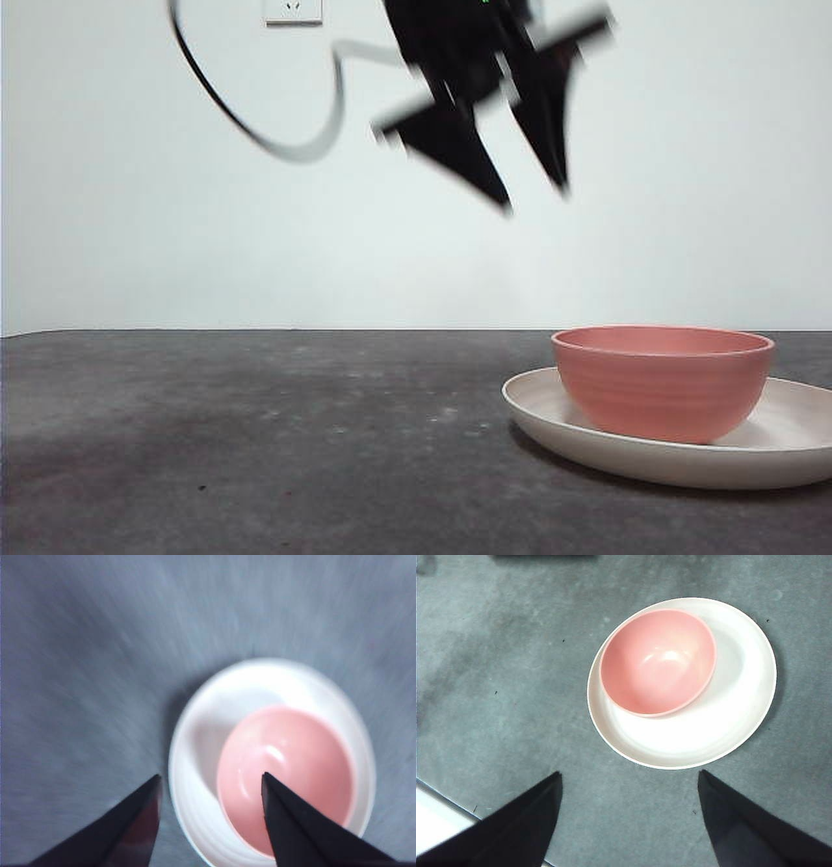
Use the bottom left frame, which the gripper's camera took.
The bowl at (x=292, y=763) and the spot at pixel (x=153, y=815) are 21 cm apart.
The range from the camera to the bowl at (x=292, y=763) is 29 cm.
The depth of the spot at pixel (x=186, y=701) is 29 cm.
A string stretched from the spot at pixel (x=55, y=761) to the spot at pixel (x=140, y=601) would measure 17 cm.
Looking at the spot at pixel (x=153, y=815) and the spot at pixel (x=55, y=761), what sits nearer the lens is the spot at pixel (x=153, y=815).
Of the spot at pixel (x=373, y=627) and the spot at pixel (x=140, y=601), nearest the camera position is the spot at pixel (x=140, y=601).
